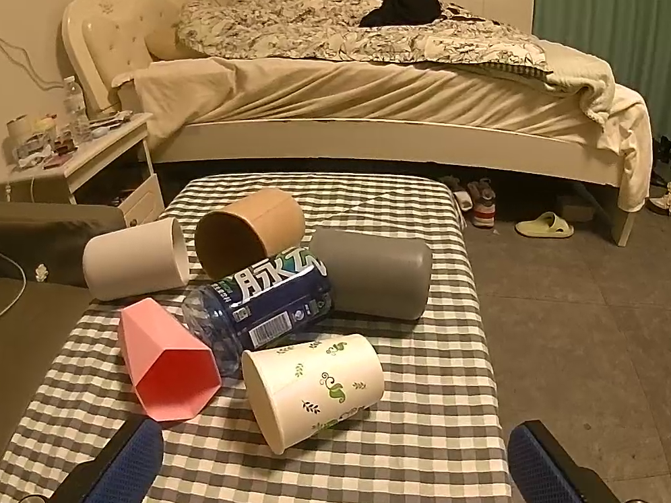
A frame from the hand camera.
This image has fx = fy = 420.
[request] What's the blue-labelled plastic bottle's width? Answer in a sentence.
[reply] From the image, the width of the blue-labelled plastic bottle is estimated at 2.4 inches.
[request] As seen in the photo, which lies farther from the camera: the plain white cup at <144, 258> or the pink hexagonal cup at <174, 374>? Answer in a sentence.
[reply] Measured from the camera, the farther of the plain white cup at <144, 258> and the pink hexagonal cup at <174, 374> is the plain white cup.
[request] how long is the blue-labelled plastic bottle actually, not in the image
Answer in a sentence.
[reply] The longest measurement of the blue-labelled plastic bottle is around 4.3 inches.
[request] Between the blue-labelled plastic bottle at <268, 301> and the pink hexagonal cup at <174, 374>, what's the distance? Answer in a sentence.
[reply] Measured point to point, the blue-labelled plastic bottle at <268, 301> and the pink hexagonal cup at <174, 374> are 3.5 inches apart.
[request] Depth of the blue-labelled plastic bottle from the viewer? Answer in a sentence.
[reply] From the viewpoint of this photo, the blue-labelled plastic bottle is 12.0 inches away.
